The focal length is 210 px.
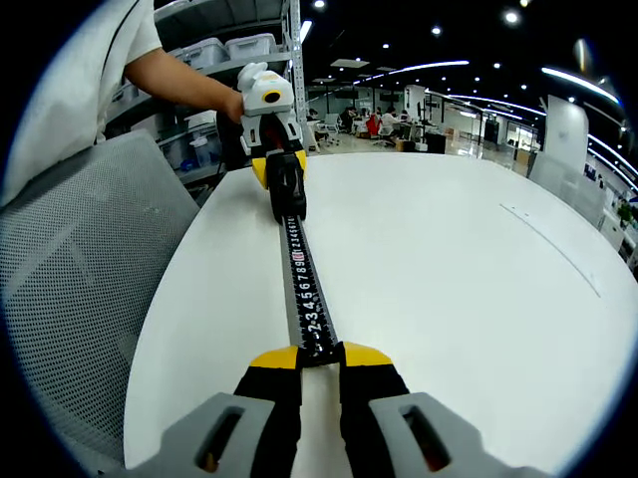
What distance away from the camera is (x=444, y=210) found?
28.5 centimetres

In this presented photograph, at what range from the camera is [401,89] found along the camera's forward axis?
4639 mm

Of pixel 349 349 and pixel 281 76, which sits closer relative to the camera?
pixel 349 349

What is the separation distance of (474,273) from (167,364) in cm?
29.0

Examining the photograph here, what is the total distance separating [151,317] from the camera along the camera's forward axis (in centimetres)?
14.7

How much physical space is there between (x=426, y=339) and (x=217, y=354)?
0.15 m

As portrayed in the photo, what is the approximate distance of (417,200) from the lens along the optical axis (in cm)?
31.5

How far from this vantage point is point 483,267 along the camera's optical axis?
180 mm

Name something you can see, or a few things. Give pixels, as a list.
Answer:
- grey mesh chair (80, 259)

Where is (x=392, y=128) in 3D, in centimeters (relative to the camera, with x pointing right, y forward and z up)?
(157.4, 409.4, 267.9)

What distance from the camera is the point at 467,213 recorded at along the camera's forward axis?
0.28 m

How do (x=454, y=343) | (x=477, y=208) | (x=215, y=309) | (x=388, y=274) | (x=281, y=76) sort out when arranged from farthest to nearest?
1. (x=281, y=76)
2. (x=477, y=208)
3. (x=388, y=274)
4. (x=215, y=309)
5. (x=454, y=343)

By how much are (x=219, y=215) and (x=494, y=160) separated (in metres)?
5.84

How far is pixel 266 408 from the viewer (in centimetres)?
5.1

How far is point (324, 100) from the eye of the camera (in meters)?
4.91

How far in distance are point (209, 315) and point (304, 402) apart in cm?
10.8

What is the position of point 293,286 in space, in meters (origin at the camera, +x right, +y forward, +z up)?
(-0.023, 0.163, -0.031)

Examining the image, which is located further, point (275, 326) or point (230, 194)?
point (230, 194)
